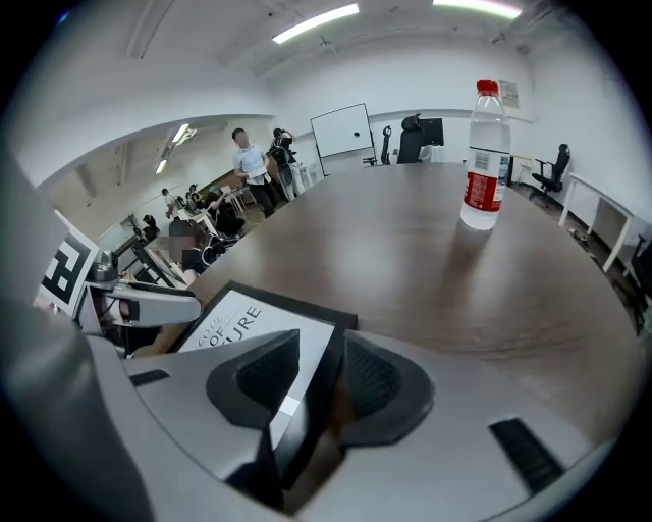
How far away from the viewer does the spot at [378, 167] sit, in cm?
Roughly 80.3 centimeters.
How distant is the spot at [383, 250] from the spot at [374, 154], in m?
That's roughly 3.607 meters.
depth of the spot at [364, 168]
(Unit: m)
It's about 0.871 meters away.
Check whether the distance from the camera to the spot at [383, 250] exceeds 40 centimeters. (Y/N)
N
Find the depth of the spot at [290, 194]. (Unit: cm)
333.6 centimeters, roughly.
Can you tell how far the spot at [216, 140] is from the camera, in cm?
Somewhere near 355.0 centimeters.
